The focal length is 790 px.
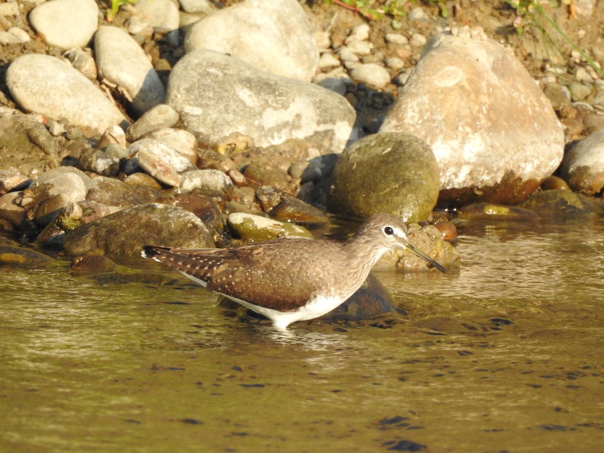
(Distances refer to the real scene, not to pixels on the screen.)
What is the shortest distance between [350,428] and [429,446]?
508mm

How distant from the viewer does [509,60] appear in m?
13.7

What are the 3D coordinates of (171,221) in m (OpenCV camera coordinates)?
(-1.57, -0.06, 9.55)

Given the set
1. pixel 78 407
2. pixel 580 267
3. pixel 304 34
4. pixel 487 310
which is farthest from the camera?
pixel 304 34

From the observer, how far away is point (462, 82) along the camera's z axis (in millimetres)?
12891

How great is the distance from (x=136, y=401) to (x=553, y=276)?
5792 millimetres

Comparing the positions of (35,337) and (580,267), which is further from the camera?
(580,267)

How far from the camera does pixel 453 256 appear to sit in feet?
32.0

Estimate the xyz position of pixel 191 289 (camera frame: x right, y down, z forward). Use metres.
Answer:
(-1.16, 0.66, 8.30)

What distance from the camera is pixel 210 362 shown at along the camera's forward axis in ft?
19.9

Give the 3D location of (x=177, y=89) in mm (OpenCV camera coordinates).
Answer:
(-2100, -2312, 13375)

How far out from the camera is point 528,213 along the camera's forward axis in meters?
12.9

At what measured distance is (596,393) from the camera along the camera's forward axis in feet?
18.6

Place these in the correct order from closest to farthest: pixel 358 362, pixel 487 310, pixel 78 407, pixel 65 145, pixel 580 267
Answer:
pixel 78 407, pixel 358 362, pixel 487 310, pixel 580 267, pixel 65 145

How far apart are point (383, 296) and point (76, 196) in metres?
4.97

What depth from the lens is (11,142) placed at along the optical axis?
39.7ft

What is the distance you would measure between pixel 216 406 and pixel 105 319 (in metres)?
2.16

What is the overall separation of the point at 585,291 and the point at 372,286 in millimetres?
2463

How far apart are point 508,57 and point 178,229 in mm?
7186

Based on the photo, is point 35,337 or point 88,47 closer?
point 35,337

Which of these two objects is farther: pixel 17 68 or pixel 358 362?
pixel 17 68

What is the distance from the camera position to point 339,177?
40.7 feet

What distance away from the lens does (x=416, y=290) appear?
8586mm
